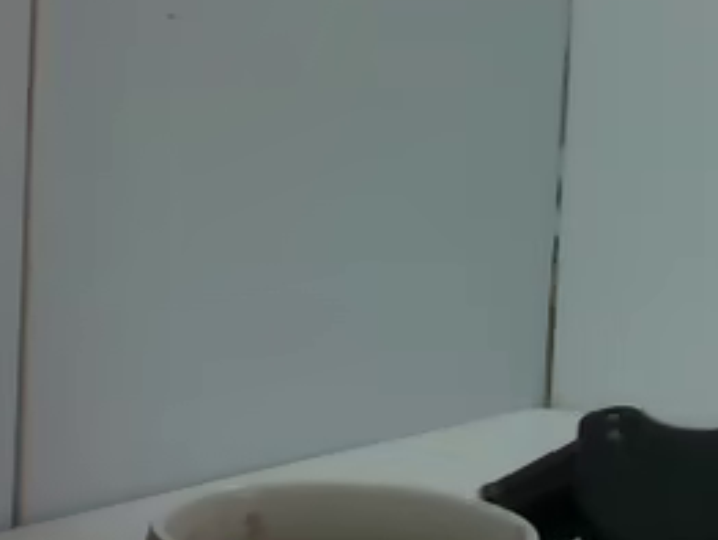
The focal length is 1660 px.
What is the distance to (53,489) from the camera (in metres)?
0.684

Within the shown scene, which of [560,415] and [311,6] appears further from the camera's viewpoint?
[560,415]

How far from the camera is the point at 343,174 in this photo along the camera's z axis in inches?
31.74

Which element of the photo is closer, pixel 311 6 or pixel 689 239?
pixel 311 6

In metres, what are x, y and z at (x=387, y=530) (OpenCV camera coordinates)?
(0.006, 0.058, 0.374)

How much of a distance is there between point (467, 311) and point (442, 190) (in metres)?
0.075

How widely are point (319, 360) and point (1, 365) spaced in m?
0.203

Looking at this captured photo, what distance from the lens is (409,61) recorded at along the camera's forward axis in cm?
83.8

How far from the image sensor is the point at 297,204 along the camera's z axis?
0.782 metres

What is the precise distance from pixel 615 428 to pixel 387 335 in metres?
0.442

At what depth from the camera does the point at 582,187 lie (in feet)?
3.177

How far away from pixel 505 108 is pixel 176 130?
0.261 metres

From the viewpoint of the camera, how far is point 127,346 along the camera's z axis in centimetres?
70.5

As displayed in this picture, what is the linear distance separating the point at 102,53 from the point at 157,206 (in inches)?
2.87

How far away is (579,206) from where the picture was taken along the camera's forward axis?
0.970 metres

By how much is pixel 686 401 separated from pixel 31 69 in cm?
45.7

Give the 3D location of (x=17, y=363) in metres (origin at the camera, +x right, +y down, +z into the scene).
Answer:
(-0.134, 0.036, 0.656)

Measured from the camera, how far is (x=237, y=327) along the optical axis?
2.489 feet

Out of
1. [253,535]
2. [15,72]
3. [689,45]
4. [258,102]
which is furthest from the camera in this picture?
[689,45]

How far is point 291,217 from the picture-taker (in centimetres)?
78.0

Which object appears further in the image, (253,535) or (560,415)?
(560,415)

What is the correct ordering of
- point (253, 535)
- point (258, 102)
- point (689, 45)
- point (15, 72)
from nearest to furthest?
point (253, 535) → point (15, 72) → point (258, 102) → point (689, 45)

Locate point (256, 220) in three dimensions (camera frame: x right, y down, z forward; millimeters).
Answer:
(-47, -23, 760)
